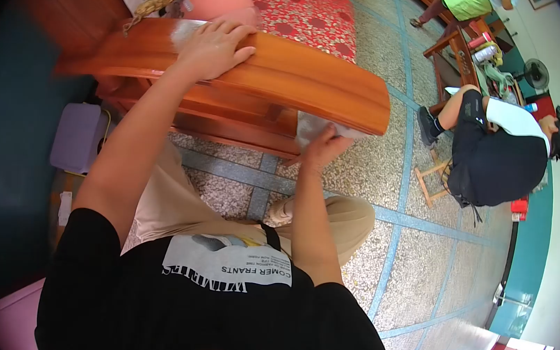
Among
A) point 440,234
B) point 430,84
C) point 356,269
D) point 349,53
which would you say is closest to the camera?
point 349,53

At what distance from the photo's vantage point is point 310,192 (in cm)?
40.3

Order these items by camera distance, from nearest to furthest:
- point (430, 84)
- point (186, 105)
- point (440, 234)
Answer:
point (186, 105) → point (440, 234) → point (430, 84)

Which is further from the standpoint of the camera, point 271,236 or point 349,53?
point 349,53

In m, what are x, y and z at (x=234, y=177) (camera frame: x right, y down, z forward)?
(-0.189, 0.010, 0.872)

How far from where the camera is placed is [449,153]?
1228mm

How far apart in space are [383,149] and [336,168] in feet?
1.06

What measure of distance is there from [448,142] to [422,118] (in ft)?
1.33

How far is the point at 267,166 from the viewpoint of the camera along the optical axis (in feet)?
2.98

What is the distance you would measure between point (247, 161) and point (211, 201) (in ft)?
0.74

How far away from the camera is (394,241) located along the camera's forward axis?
101.4 centimetres

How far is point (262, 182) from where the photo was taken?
2.945 ft

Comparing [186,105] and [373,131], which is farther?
[186,105]

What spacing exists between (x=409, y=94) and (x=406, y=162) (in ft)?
1.54

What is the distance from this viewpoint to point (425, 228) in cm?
108.3

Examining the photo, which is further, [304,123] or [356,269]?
[356,269]

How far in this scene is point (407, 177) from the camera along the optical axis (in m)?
1.09

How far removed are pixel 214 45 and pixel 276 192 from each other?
709mm

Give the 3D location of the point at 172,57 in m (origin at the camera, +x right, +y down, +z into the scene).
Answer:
(-0.171, -0.189, 0.274)

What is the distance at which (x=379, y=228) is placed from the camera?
3.282 ft

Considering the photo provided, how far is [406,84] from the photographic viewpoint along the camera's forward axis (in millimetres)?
1144

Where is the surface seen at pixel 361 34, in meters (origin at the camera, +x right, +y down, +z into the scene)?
(0.524, -0.911, 1.089)

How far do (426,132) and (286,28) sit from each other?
1063 millimetres
